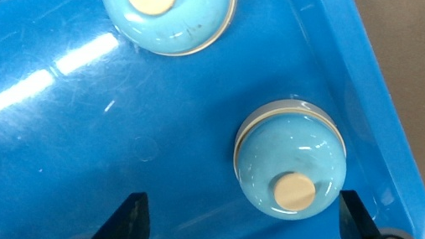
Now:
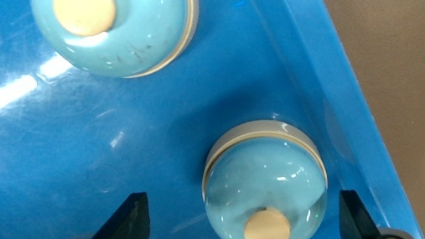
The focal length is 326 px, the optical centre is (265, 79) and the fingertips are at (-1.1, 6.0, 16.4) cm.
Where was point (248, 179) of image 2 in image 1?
[277, 148]
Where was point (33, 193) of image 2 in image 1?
[82, 159]
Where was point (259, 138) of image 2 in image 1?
[286, 114]
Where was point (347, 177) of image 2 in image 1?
[364, 154]
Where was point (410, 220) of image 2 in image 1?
[422, 197]
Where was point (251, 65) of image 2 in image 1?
[281, 50]
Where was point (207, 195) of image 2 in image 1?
[238, 164]
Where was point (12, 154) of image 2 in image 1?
[67, 123]
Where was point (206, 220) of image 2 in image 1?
[236, 187]
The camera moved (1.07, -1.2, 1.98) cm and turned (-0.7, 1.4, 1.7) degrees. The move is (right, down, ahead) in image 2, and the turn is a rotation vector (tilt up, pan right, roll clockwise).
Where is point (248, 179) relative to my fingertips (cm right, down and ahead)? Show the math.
Same point in image 1: (277, 148)
Lens distortion: small
Corrected for the turn = (277, 148) rotated by (0.7, -1.4, -1.7) degrees = (271, 144)
Disparity in y = 144 - 179 = -35 px
Pixels from centre = 144 - 79 = 65 px
Depth = (focal length * move down - pixels from centre * move ahead) / disparity = (326 * (-1.2) - 65 * 1.98) / (-35) = (-391.2 - 128.7) / (-35) = -519.9 / (-35) = 14.9 cm
Right of the camera = (x - centre x) * depth / focal length = (248 - 265) * 14.9 / 326 = -0.8 cm
Down from the camera = (y - centre y) * depth / focal length = (179 - 79) * 14.9 / 326 = 4.6 cm
From the fingertips = (right, down, depth) - fingertips = (-0.8, 4.6, 14.9) - (-1.1, 6.0, 16.4) = (0.3, -1.4, -1.5) cm
Would the fingertips close on that exact spot? maybe
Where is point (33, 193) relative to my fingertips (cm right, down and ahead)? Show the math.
Same point in image 1: (82, 159)
Lens distortion: small
Corrected for the turn = (82, 159) rotated by (0.7, -1.4, -1.7) degrees = (74, 161)
Disparity in x = 74 - 33 = 41 px
Pixels from centre = 74 - 265 = -191 px
Depth = (focal length * move right - pixels from centre * move ahead) / disparity = (326 * 1.07 - (-191) * 1.98) / 41 = (348.82 - (-378.18)) / 41 = 727 / 41 = 17.7 cm
Right of the camera ≈ -12.7 cm
Down from the camera ≈ 6.3 cm
From the fingertips = (right, down, depth) - fingertips = (-12.7, 6.3, 17.7) - (-1.1, 6.0, 16.4) = (-11.6, 0.3, 1.3) cm
Would the fingertips close on that exact spot? no
